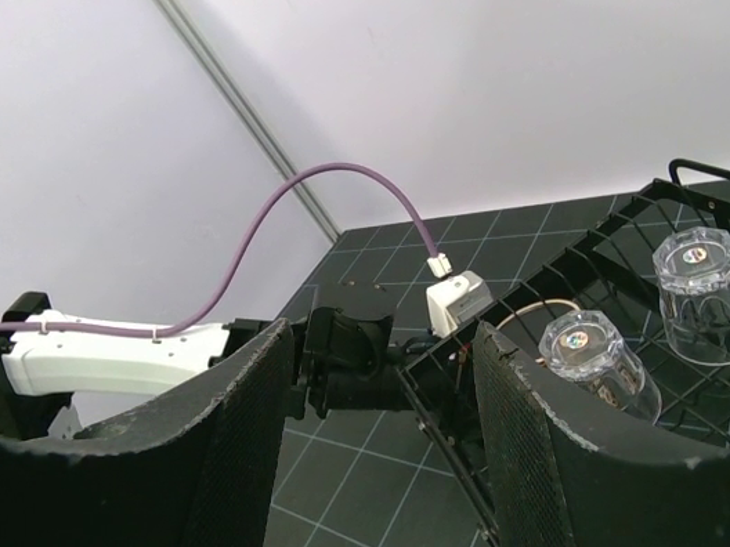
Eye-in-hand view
Please identify which of pixel column 707, row 341 and pixel column 98, row 22 is nearest the camera.
Answer:
Pixel column 707, row 341 is the nearer one.
How far is it from pixel column 263, row 346 over to pixel column 656, row 322?
Answer:
It comes to 620 millimetres.
Which of pixel column 263, row 346 and pixel column 656, row 322 is the camera farther from?
Answer:
Pixel column 656, row 322 is the farther one.
Could you check which is nearer to the camera, pixel column 241, row 272 or pixel column 8, row 330?
Answer:
It's pixel column 8, row 330.
